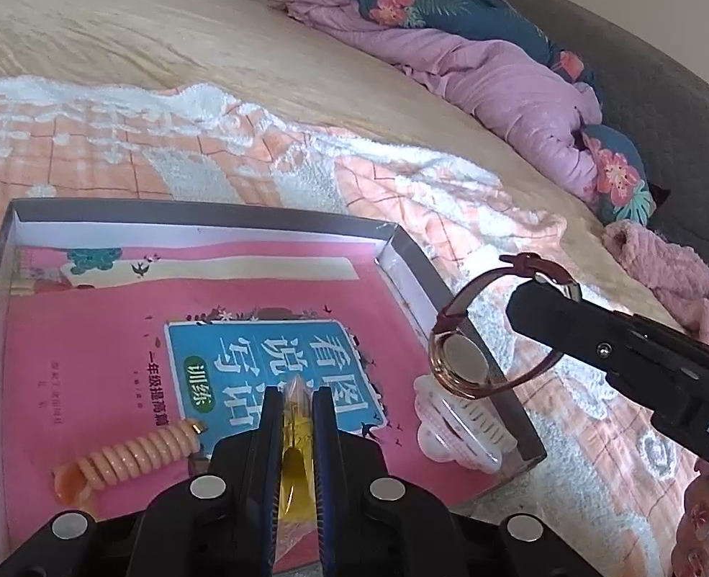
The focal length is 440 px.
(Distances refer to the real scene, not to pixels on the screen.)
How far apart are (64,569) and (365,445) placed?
0.216ft

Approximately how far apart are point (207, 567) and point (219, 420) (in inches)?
6.33

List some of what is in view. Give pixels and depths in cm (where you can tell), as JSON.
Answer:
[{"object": "white hair clip", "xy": [462, 432], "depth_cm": 24.7}, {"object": "pink book", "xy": [95, 342], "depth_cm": 20.9}, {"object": "orange coil hair tie", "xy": [131, 461]}]

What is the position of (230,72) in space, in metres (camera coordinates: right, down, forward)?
(-0.190, -0.351, 0.635)

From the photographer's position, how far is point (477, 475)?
263mm

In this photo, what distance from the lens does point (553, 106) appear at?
1.010m

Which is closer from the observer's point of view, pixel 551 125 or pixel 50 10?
pixel 50 10

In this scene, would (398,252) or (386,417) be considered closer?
(386,417)

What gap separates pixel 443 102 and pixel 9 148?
108.3cm

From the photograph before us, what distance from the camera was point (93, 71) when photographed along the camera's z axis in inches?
18.13

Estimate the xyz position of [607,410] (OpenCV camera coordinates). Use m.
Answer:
(0.263, 0.121, 0.389)

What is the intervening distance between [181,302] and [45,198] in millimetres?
110

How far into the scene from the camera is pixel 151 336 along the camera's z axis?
0.750 ft

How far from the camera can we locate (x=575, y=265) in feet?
2.094

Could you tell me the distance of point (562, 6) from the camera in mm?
1525

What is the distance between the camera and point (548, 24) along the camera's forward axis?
150.9 cm

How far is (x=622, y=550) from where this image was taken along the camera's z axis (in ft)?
0.834

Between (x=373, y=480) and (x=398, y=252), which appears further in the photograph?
(x=398, y=252)
